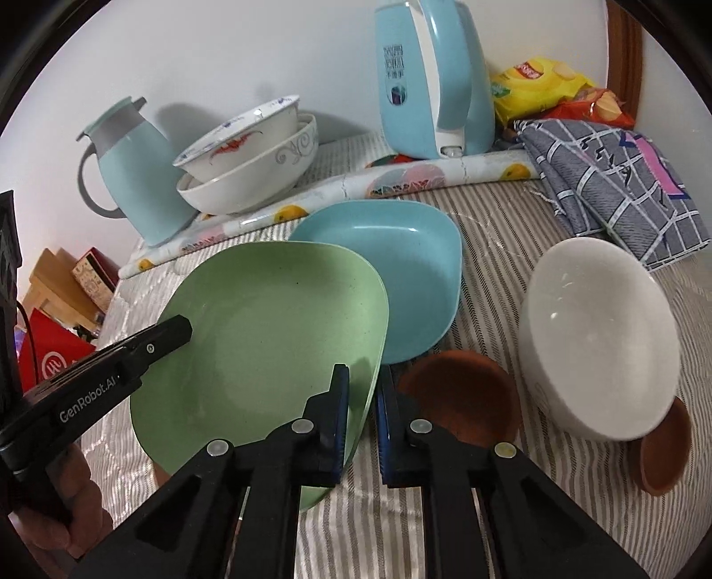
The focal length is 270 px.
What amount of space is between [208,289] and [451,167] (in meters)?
0.241

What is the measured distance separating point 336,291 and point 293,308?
0.029 m

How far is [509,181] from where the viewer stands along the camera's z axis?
0.249 m

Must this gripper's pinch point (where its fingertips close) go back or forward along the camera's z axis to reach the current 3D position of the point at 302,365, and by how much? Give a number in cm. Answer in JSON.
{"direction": "forward", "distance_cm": 1.9}

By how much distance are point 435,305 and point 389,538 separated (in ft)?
0.518

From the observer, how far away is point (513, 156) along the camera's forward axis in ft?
0.747

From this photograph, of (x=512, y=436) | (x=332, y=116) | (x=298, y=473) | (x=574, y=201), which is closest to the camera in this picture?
(x=298, y=473)

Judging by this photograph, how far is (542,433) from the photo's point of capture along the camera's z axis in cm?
13.1

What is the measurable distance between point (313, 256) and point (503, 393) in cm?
13.4

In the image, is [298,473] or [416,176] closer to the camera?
[298,473]

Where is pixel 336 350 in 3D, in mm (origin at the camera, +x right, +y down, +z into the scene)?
(-13, 26, 146)

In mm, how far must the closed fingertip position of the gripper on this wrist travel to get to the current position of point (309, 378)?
34

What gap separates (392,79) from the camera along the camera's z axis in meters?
0.221

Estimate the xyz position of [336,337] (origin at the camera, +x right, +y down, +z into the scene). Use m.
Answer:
(-0.014, 0.019, 0.149)

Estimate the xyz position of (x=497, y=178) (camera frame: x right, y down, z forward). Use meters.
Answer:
(0.143, -0.131, 0.241)

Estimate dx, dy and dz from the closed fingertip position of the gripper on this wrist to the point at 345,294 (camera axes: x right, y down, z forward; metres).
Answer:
(-0.010, -0.042, 0.024)

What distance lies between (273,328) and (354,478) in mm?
106

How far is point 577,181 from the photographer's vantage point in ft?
0.551

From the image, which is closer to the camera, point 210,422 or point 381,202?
point 210,422

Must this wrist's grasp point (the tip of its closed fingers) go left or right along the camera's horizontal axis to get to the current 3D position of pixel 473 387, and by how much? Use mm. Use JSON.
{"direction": "right", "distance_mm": 63}

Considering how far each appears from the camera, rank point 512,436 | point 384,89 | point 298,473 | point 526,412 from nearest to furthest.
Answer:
point 298,473 → point 512,436 → point 526,412 → point 384,89

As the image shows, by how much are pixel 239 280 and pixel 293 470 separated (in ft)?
0.444

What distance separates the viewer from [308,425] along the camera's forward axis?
78 millimetres

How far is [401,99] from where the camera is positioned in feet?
0.761

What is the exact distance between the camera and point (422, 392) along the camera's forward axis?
0.145 metres

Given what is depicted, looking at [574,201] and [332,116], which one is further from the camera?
[332,116]

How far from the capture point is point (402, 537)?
119 millimetres
